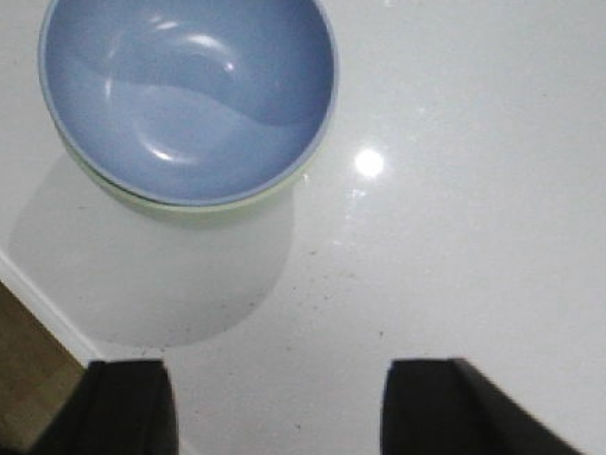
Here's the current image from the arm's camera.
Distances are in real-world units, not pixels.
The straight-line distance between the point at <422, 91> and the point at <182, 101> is 14.3 cm.
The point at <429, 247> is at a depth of 36.4 cm.
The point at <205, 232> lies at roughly 35.3 cm from the camera.
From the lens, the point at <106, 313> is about 32.9 cm away.
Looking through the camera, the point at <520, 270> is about 36.4 cm away.
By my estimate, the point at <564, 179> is 39.2 cm from the camera.
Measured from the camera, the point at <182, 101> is 35.8 cm away.
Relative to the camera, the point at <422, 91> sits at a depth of 40.9 cm.
